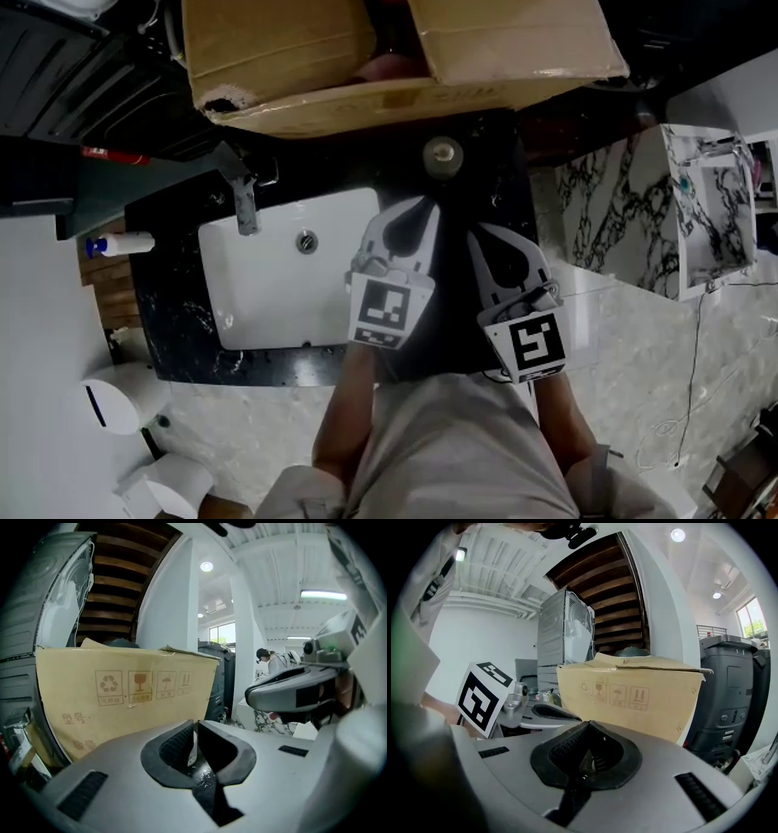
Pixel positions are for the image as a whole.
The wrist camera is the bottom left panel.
distance camera the point at (209,668)
13.0 inches.

distance camera the point at (141,695)
6.9 inches.

distance camera the point at (207,689)
14.1 inches.

